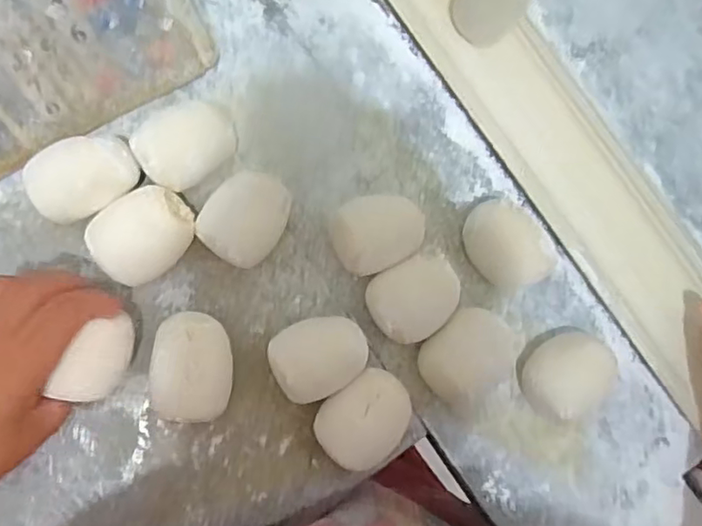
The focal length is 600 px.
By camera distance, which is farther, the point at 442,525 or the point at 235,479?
the point at 442,525

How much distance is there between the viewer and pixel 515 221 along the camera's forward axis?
39.2cm

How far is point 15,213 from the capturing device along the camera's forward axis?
1.307 ft

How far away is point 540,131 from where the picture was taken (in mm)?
449

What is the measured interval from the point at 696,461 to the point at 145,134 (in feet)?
1.454

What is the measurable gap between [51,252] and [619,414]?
0.412m

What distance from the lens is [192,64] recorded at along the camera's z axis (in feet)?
1.320

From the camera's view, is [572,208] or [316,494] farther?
[572,208]

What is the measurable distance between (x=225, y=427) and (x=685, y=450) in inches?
12.92

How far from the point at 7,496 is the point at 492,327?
0.330 m

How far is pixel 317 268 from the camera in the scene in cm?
41.7

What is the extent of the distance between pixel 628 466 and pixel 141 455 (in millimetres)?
341

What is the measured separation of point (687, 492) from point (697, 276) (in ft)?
0.515

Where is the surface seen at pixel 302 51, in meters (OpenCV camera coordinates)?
(-0.035, -0.153, 0.431)

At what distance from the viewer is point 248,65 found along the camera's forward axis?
1.392ft

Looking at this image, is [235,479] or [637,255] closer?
[235,479]

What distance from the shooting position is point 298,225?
417mm

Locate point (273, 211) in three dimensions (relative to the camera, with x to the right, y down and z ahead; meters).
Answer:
(-0.050, -0.034, 0.386)

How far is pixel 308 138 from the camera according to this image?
16.74 inches

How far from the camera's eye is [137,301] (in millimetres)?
403

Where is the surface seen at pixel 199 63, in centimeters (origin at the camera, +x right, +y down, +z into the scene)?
(-10.2, -13.5, 40.4)
